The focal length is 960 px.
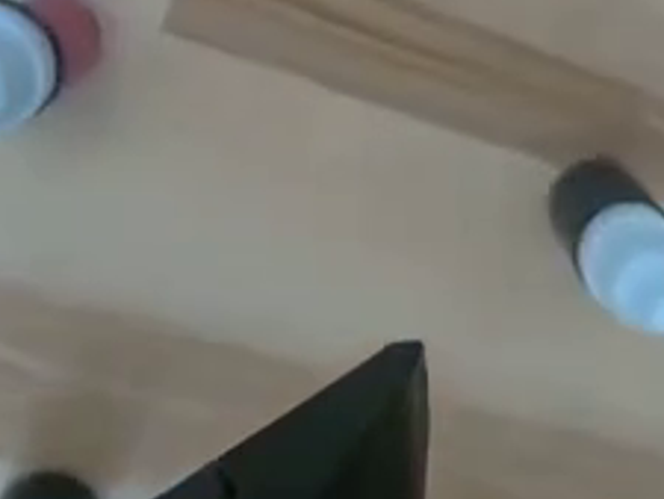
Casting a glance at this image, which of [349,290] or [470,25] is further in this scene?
[349,290]

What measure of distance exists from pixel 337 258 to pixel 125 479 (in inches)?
2.52

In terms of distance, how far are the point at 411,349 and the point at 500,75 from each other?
8.5 centimetres

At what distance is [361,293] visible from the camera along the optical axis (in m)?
0.194

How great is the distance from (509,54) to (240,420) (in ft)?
0.302

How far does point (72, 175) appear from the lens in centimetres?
18.3

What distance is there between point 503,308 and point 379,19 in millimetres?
64

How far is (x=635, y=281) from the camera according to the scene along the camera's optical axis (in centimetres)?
14.3

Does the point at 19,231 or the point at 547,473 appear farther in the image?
the point at 547,473

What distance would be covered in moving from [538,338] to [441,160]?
4.5cm

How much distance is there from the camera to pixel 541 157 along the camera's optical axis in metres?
0.183

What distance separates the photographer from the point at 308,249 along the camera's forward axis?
190 millimetres

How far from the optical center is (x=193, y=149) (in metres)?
0.181

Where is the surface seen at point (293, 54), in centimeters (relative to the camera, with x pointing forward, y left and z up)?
(17.4, 0.6, 3.4)

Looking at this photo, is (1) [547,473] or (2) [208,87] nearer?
(2) [208,87]

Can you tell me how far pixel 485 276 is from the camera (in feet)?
0.632

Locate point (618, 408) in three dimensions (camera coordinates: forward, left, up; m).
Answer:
(0.206, -0.063, -0.036)

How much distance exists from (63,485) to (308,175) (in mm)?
79

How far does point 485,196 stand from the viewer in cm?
18.6

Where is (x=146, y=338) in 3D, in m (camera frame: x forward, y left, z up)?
(0.197, 0.034, -0.017)

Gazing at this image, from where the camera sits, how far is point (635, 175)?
0.598ft
